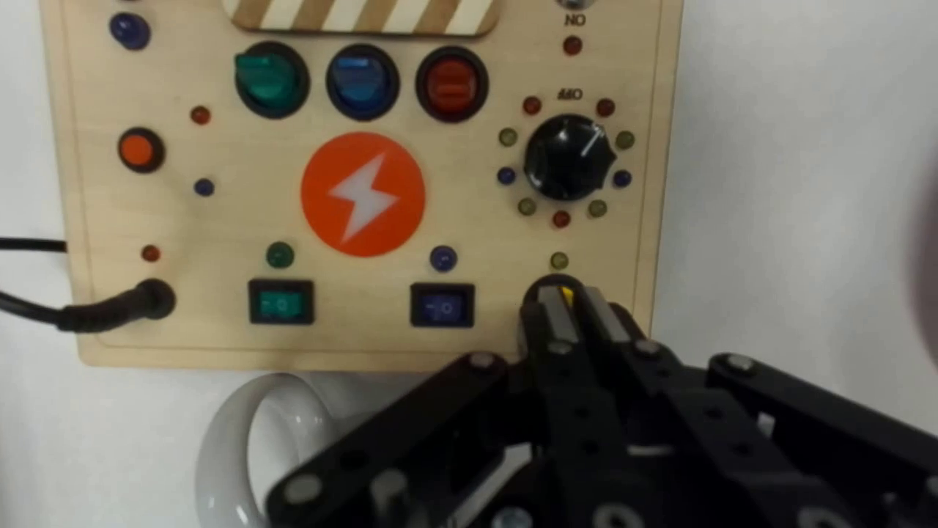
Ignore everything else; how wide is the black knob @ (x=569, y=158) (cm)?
2.6 centimeters

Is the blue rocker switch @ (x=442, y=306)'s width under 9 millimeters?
no

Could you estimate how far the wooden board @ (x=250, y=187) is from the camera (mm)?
172 millimeters

